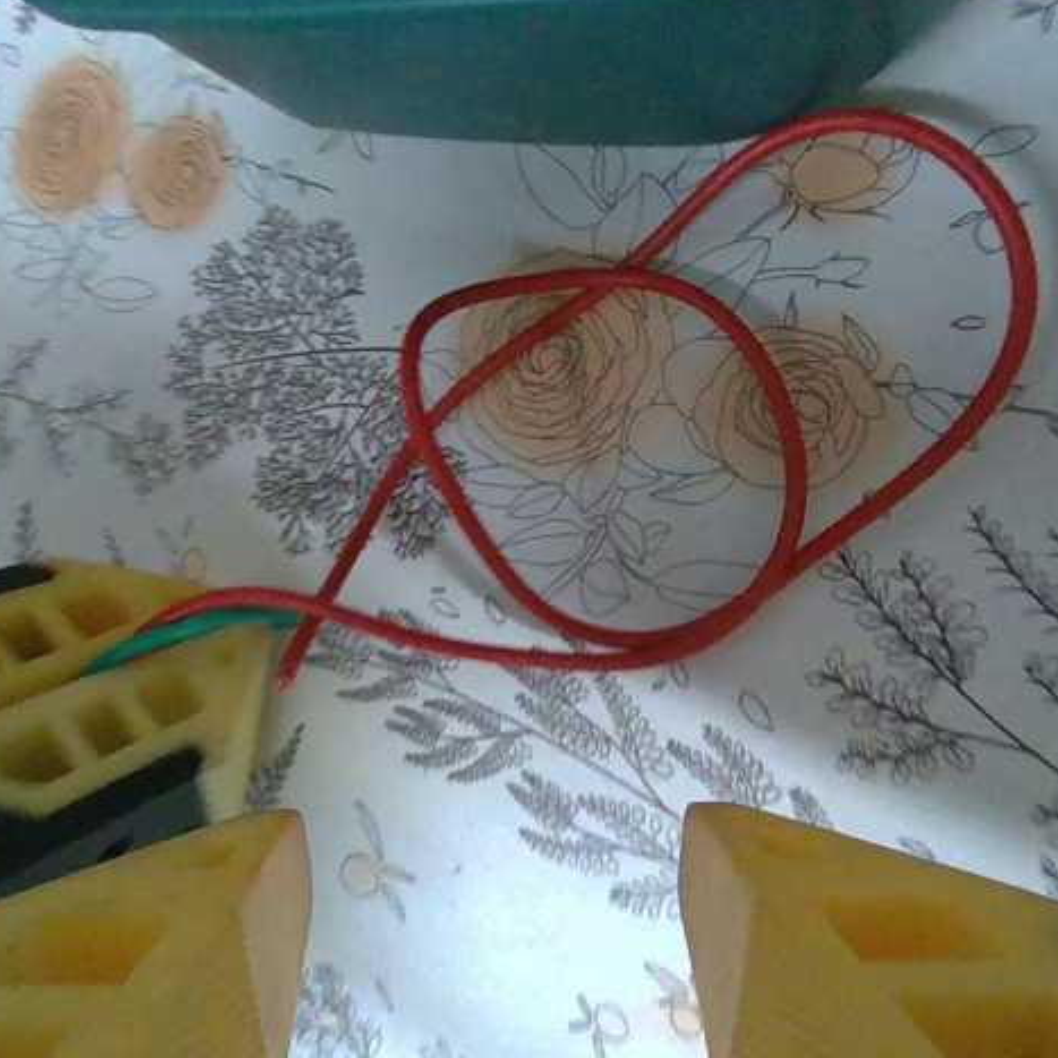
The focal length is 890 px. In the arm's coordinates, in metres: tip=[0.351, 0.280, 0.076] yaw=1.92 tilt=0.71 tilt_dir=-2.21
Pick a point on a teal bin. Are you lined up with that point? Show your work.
Teal bin: at (470, 55)
Spot straight below the gripper: (645, 772)
Error right in the picture ≈ -0.002 m
Error up in the picture ≈ 0.096 m
Picture right, in the arm's axes = (cos(yaw), sin(yaw)) = (cos(1.92), sin(1.92)) = (-0.342, 0.940)
Picture up, in the arm's axes = (-sin(yaw), cos(yaw)) = (-0.940, -0.342)
Move = error right · picture right + error up · picture up = -0.002 · (-0.342, 0.940) + 0.096 · (-0.940, -0.342) = (-0.090, -0.035) m
Goal = tip + move = (0.351, 0.280) + (-0.090, -0.035) = (0.261, 0.245) m
Distance to move = √((-0.090)² + (-0.035)²) = 0.097 m
Lined up (within 0.02 m)? 0.097 ≥ 0.02, so no
